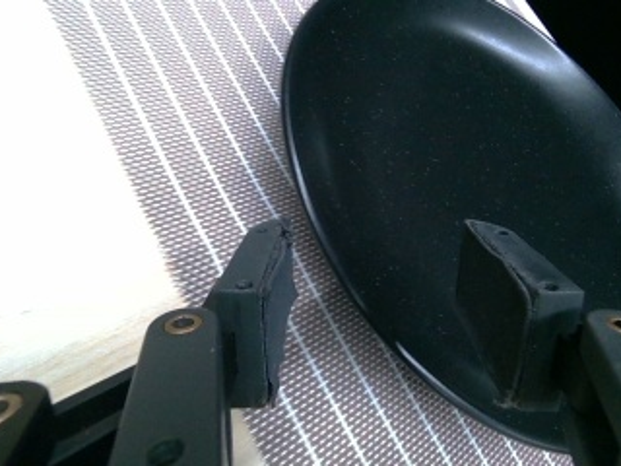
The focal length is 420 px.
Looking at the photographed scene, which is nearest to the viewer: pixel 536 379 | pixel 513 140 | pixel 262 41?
pixel 536 379

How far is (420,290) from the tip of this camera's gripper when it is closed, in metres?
0.047

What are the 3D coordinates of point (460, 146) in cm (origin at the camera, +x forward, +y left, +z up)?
(19.1, -7.0, 4.0)

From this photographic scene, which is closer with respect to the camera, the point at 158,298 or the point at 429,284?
the point at 158,298

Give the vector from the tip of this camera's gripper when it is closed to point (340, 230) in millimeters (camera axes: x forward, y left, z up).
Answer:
(28, 8, 8)

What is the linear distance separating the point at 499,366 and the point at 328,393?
62 millimetres

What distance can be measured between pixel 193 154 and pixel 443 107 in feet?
0.389

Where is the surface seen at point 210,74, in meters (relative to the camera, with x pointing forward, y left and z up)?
(0.162, 0.037, 0.060)

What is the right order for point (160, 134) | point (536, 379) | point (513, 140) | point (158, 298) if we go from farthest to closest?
point (513, 140)
point (160, 134)
point (158, 298)
point (536, 379)

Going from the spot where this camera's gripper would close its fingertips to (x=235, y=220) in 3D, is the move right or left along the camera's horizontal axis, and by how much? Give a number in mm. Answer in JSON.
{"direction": "left", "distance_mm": 42}

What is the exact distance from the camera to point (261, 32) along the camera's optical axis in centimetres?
18.1

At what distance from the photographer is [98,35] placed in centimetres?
15.1

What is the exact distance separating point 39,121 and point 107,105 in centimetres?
2.0

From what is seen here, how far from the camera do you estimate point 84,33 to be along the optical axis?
0.150 m

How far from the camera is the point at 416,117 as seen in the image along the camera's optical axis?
18.7cm

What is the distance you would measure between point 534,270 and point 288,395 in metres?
0.080

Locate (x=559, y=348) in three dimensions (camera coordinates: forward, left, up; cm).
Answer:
(7.2, -4.4, -2.1)

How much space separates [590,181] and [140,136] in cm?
21.0

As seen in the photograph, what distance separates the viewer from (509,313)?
78mm

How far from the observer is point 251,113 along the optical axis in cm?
16.2

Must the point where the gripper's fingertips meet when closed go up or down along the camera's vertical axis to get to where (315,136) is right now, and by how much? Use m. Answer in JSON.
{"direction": "up", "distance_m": 0.042}

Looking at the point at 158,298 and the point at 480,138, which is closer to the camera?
the point at 158,298

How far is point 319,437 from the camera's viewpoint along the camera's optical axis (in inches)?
4.86

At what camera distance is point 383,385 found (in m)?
0.137

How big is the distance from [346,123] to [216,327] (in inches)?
4.55

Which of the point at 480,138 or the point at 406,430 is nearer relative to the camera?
the point at 406,430

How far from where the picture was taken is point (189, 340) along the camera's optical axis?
0.220 feet
